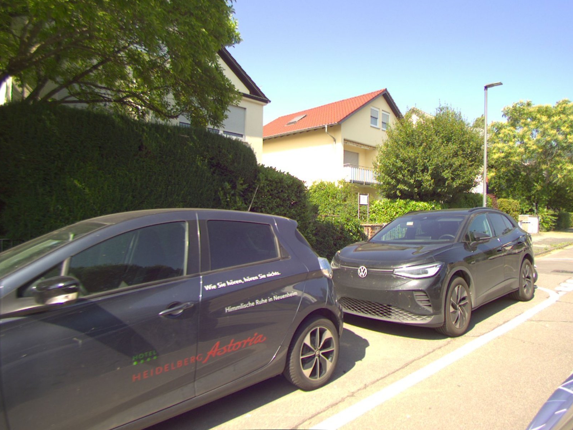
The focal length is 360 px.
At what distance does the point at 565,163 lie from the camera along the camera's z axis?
25583 mm

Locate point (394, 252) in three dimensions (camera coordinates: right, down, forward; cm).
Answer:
(141, 48, 465)

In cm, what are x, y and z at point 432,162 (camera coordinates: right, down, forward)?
(615, -214, 1495)

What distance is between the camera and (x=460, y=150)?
48.5 ft

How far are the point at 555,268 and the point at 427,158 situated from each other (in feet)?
21.8

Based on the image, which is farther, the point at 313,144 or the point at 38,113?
the point at 313,144

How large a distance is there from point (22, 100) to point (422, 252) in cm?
659

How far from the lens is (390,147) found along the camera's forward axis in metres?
15.7

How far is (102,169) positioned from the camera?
630cm

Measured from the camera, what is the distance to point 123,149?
21.3ft

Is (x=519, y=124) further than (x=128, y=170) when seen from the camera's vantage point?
Yes

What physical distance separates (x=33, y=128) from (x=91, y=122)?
88 centimetres

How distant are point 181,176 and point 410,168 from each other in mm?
11513

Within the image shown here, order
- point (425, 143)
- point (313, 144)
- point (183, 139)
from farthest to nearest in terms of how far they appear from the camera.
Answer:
1. point (313, 144)
2. point (425, 143)
3. point (183, 139)

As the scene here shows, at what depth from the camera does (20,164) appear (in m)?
5.63

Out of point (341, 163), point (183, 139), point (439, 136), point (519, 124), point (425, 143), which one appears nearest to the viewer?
point (183, 139)

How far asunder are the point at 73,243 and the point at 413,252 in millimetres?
3802

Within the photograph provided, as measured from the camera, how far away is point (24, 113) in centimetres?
566

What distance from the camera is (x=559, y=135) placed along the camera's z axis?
24.7 metres

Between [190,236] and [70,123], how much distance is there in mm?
4826

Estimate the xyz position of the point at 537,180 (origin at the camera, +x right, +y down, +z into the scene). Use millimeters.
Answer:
(20487, -2759, 29159)

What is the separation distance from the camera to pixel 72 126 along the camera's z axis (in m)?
6.03

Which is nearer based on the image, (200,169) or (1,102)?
(1,102)
